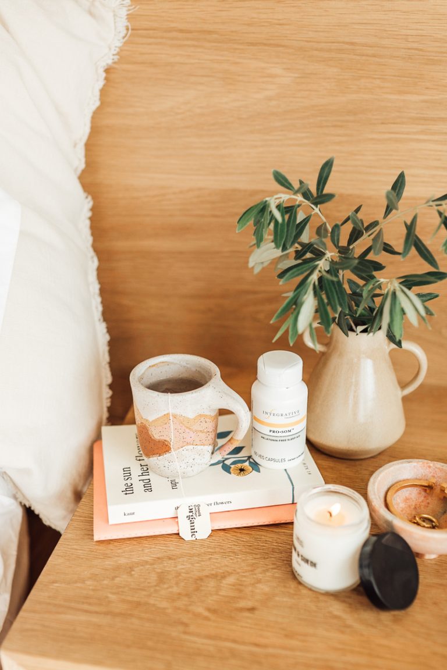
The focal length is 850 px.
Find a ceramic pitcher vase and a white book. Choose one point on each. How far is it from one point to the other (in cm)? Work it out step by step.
Ceramic pitcher vase: pixel (358, 395), depth ≈ 79.1 cm
White book: pixel (203, 487), depth ≈ 76.8 cm
Offset across the image ≈ 16.6 cm
Depth offset = 79.1 - 76.8 = 2.3 cm
Straight-line distance = √(offset across the image² + depth offset²) = √(16.6² + 2.3²) = 16.8 cm
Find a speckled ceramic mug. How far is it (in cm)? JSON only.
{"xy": [182, 413], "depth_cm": 74.0}
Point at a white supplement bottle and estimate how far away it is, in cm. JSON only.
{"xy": [279, 410], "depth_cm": 76.0}
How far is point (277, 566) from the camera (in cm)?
71.7
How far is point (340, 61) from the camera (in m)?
0.843
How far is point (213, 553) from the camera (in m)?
0.732
